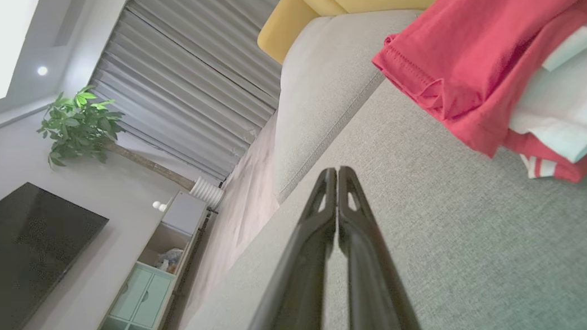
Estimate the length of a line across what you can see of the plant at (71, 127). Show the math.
True size ≈ 77.9 cm
Opposite edges: (37, 131), (118, 122)
Size in pixels = √((118 - 37)² + (131 - 122)²) = 81 px
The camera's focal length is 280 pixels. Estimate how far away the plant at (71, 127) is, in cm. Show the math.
Distance = focal length · true size / size in pixels = 280 · 77.9 / 81 = 269.3 cm
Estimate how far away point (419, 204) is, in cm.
19.8
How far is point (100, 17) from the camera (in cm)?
288.0
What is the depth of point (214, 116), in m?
3.62
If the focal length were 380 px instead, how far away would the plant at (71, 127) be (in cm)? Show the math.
Distance = focal length · true size / size in pixels = 380 · 77.9 / 81 = 365.5 cm
